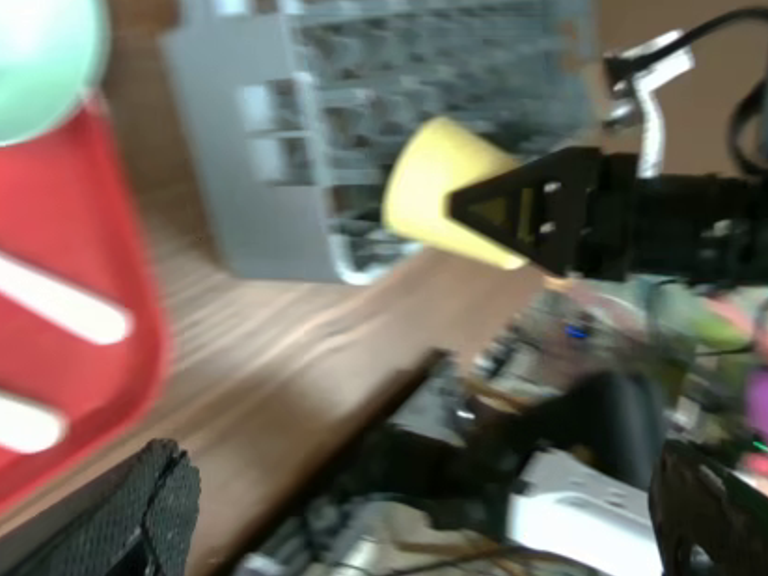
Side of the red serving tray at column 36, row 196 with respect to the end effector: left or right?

Left

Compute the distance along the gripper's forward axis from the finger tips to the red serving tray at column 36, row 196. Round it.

22 cm

